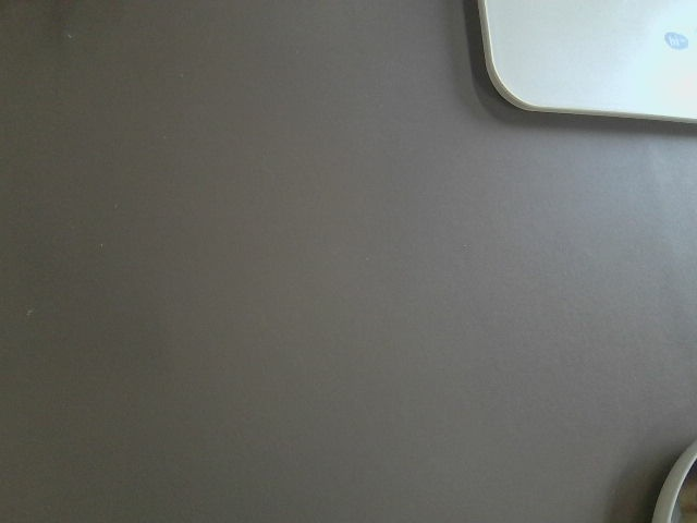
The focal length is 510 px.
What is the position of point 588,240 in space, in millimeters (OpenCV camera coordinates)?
(175, -18, 369)

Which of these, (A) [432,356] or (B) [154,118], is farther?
(A) [432,356]

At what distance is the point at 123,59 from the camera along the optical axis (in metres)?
0.287

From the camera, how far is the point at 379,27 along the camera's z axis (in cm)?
34.3

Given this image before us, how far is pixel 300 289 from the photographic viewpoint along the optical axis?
29.7cm

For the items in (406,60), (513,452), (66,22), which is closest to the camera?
(66,22)

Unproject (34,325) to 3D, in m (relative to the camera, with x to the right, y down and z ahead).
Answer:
(-0.157, 0.030, 0.252)

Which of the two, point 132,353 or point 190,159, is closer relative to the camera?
point 132,353

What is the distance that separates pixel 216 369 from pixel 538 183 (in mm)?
253

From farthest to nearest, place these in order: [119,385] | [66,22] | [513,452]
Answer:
[513,452] → [66,22] → [119,385]

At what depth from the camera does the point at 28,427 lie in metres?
0.244

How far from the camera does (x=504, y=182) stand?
0.354 meters

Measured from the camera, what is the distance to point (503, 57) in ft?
1.191

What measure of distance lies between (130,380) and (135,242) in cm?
7.3

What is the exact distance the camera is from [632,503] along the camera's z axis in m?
0.344

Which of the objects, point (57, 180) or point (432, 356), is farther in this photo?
point (432, 356)

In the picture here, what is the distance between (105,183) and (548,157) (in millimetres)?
295

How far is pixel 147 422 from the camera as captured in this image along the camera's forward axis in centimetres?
26.0

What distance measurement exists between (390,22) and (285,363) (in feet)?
0.782

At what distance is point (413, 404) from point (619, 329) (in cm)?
17.0

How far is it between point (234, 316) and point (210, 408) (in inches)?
1.98

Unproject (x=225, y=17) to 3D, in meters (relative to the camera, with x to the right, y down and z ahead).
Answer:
(-0.075, -0.151, 0.310)

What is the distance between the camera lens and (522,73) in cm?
36.6
